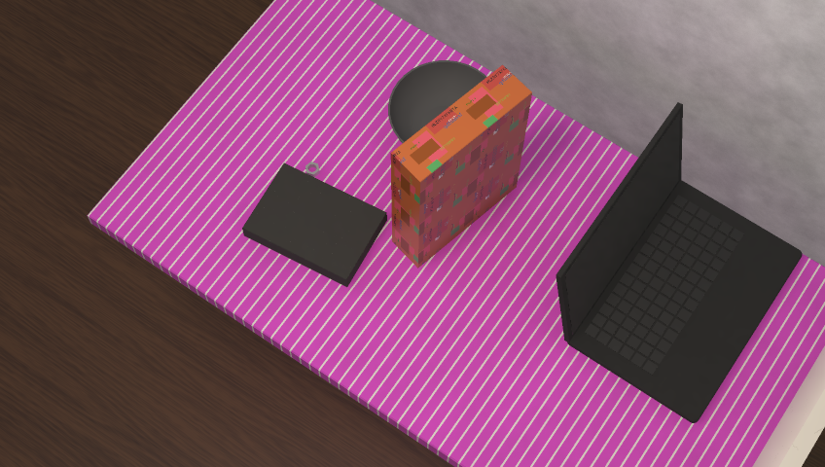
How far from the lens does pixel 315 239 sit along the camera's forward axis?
2.001 metres

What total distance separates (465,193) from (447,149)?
0.153 metres

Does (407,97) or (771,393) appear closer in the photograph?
(771,393)

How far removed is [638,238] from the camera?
201.7cm

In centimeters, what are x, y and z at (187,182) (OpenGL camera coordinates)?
(-33.5, 7.6, -207.0)

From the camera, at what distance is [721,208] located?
6.709 ft

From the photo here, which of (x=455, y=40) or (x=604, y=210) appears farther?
(x=455, y=40)

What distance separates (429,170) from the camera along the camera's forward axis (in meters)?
1.767

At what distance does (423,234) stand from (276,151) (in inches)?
12.02

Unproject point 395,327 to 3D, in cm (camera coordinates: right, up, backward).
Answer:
(-2.4, -13.3, -197.8)

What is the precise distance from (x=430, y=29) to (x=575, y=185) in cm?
52.4

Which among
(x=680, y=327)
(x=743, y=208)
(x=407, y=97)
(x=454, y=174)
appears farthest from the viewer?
(x=743, y=208)

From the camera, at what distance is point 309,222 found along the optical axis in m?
2.012

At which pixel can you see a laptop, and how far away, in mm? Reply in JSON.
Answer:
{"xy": [669, 281], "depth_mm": 1995}

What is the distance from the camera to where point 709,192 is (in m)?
2.325

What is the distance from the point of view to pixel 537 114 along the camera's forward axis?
2122mm

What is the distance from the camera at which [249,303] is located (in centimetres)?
199.1

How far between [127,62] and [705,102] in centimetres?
135.9
